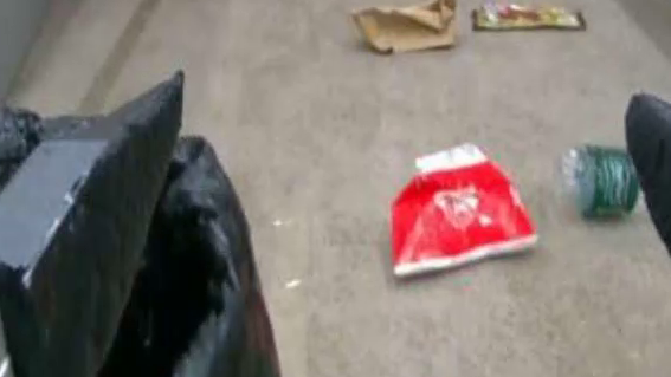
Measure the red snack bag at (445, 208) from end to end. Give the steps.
Actual span ≈ 15.1 cm
Edges: (392, 220), (518, 192)
Apparent span = √((518 − 392)² + (220 − 192)²) = 129 px
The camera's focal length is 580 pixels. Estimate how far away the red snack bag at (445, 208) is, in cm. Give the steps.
Depth = focal length × actual span ÷ apparent span = 580 × 15.1 ÷ 129 = 67.9 cm
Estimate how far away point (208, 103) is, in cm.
93.3
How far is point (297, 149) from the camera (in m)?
0.833
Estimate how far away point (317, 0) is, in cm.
122.6
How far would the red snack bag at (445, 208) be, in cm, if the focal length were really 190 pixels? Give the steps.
Depth = focal length × actual span ÷ apparent span = 190 × 15.1 ÷ 129 = 22.2 cm
